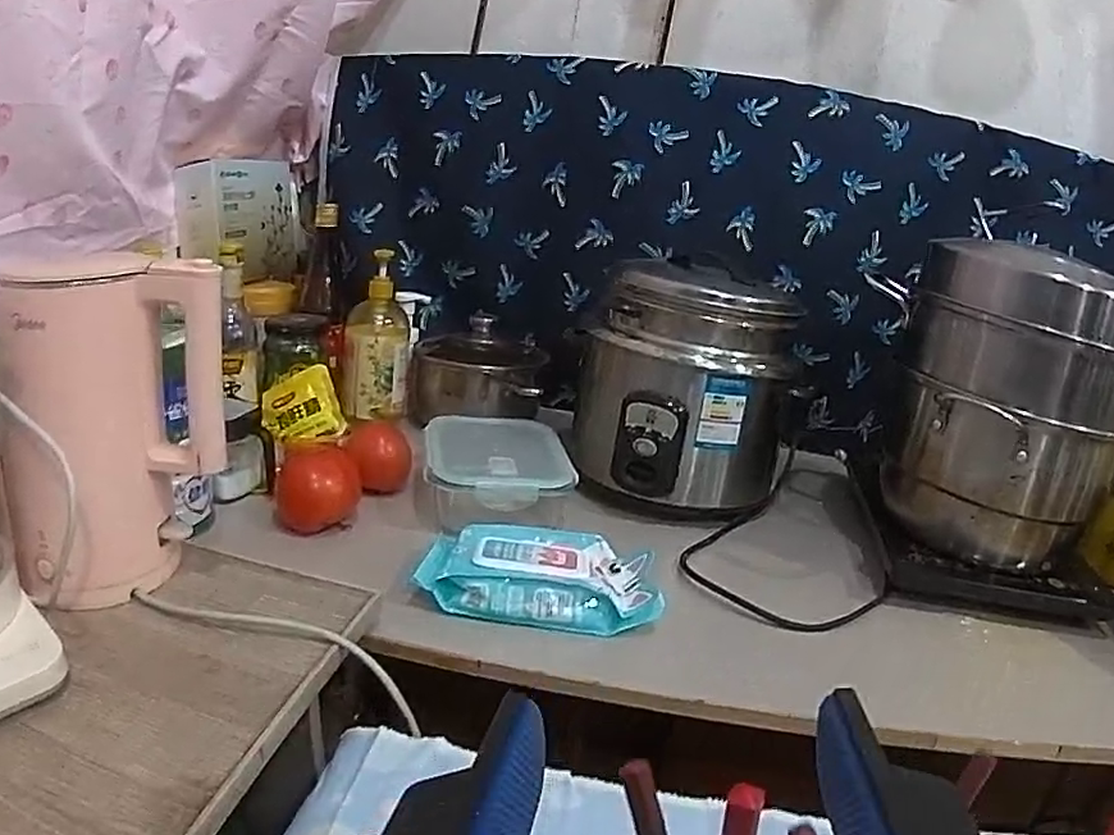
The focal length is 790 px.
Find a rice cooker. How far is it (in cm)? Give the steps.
Pixel: (689, 416)
Edges: (577, 381), (786, 400)
Apparent size = sqrt((786 - 577)**2 + (400 - 381)**2) = 210 px
Real size ~ 22.9 cm
Distance = focal length * real size / apparent size = 790 * 22.9 / 210 = 86.1 cm
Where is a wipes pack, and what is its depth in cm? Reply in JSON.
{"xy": [535, 583], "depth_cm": 61.8}
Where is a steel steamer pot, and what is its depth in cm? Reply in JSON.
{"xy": [1022, 404], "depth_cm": 70.3}
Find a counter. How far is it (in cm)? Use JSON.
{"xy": [779, 660], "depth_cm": 64.2}
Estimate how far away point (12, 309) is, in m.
0.369
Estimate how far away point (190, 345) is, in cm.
45.3
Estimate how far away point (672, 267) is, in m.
0.846
